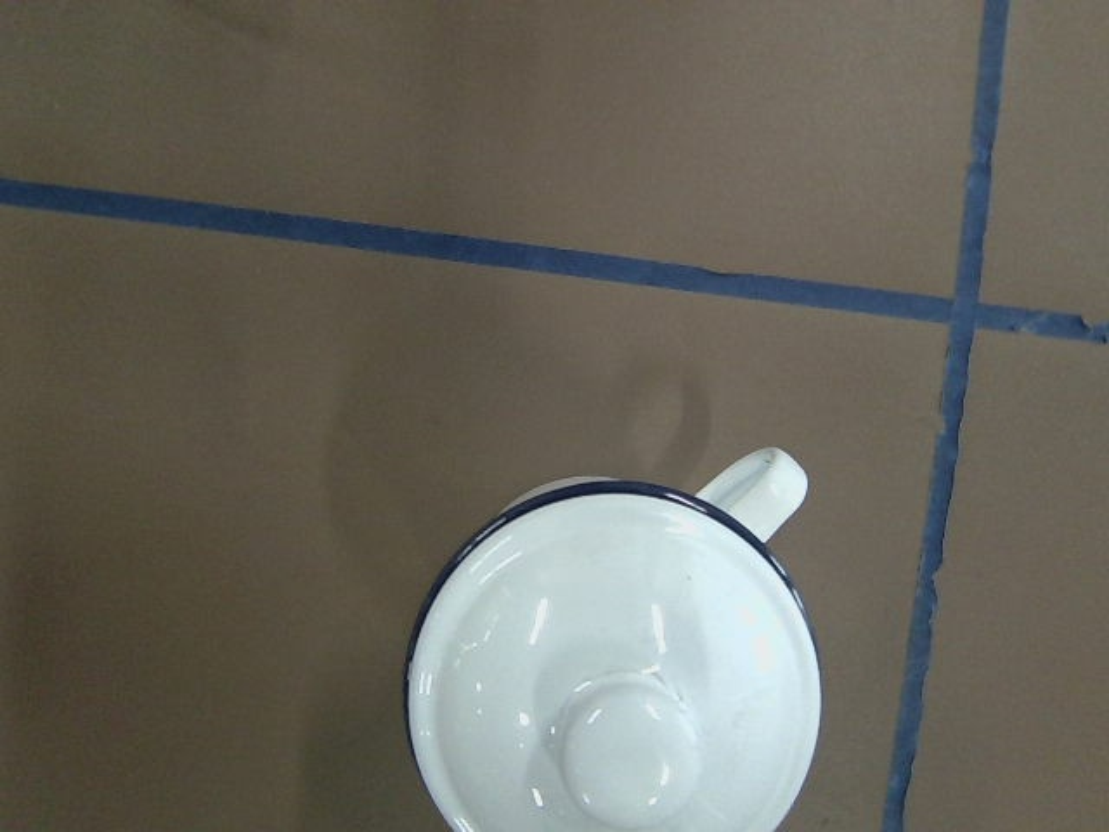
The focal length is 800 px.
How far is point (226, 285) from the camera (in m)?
0.306
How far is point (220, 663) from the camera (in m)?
0.310
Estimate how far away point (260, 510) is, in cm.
30.9
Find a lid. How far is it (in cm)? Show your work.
Position in the image: (614, 675)
Edge pixels: (411, 656), (815, 656)
Size in pixels = 815 - 411 = 404 px
Real size ≈ 9.2 cm
Distance = focal length × real size / size in pixels = 800 × 9.2 / 404 = 18.2 cm
